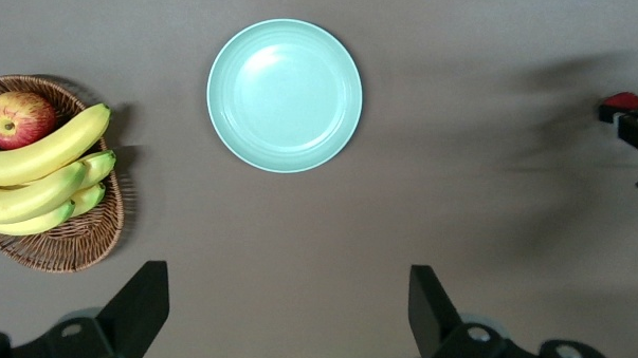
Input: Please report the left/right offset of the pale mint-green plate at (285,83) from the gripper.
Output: About 3.0cm to the left, I think.
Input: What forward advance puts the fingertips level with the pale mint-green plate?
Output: 38.6cm or so.
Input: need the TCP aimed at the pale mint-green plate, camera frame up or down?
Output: Move up in the image.
